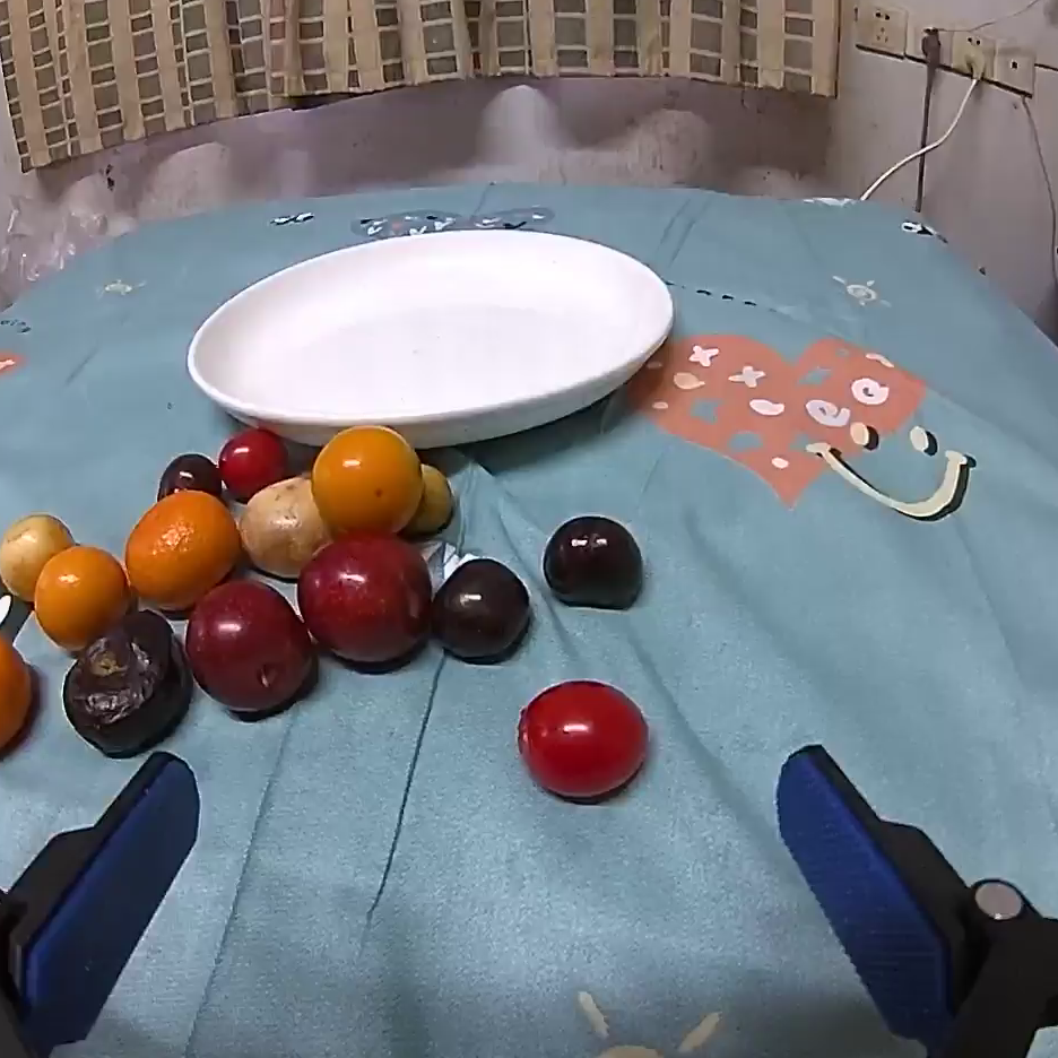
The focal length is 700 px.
> If this photo were rotated 180 degrees, which side of the red fruit at <365, 587> would the small red tomato at <579, 729> be on: left or right?
left
> Which side of the small red tomato at <579, 729> is the midpoint between the small red tomato at <579, 729> and the red fruit at <365, 587>, left or right?
left
